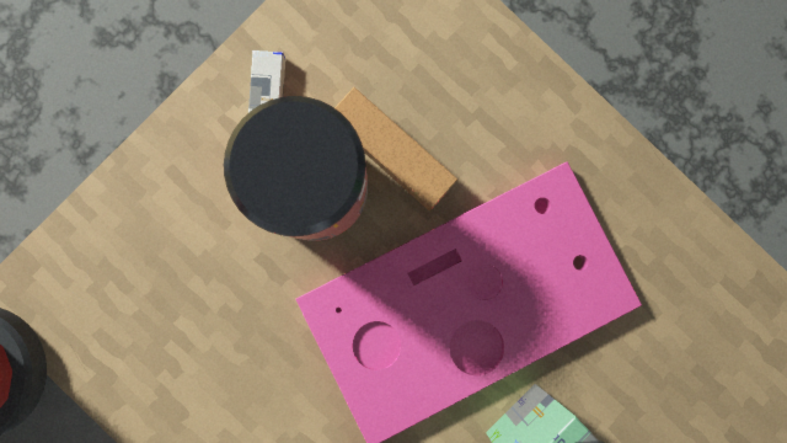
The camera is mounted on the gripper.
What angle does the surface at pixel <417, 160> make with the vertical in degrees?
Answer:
90°.
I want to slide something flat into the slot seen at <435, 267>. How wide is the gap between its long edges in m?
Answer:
0.01 m.
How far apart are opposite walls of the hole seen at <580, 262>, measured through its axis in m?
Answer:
0.01 m.
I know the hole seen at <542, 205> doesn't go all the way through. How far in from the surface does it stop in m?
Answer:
0.01 m.
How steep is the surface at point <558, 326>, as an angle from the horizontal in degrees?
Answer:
0°.
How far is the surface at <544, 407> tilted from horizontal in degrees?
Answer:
90°.
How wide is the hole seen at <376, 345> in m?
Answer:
0.03 m.
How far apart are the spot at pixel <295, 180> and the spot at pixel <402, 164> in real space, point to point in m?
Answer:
0.11 m.
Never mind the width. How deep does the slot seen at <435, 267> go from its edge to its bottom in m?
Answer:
0.01 m.
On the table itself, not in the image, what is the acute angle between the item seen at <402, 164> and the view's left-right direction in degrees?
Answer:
42°.
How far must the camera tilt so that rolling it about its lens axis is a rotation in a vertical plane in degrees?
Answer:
86°.
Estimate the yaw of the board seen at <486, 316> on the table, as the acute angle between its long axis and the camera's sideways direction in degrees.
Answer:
27°.
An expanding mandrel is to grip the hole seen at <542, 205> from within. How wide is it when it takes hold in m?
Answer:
0.01 m.
